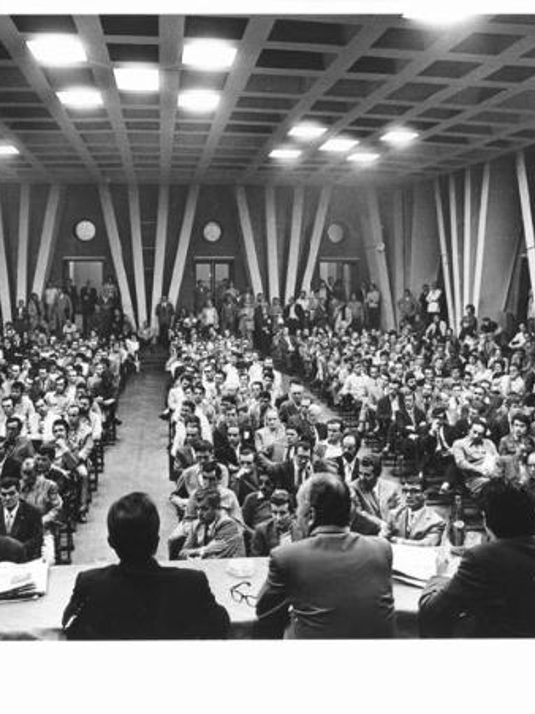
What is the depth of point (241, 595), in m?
3.584
